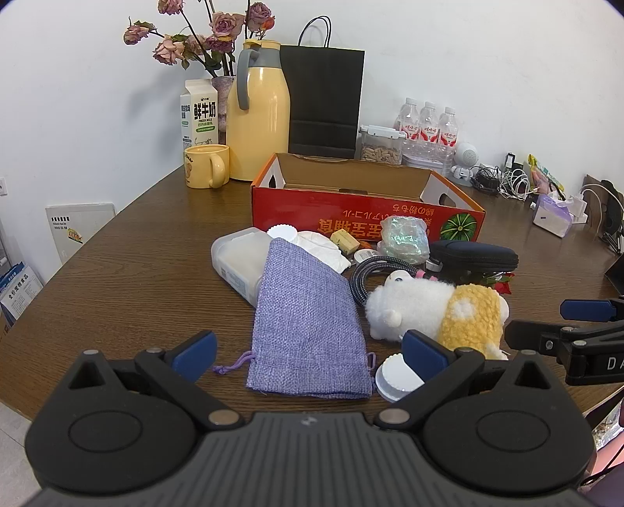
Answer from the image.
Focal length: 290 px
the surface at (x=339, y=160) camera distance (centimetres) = 54.8
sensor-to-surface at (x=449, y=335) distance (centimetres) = 19.1
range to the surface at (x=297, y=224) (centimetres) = 37.7
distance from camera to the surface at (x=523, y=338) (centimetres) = 13.8
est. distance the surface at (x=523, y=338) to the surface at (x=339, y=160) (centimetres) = 48.3
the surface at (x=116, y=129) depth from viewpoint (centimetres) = 73.2
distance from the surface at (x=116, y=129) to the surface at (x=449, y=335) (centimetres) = 103.8
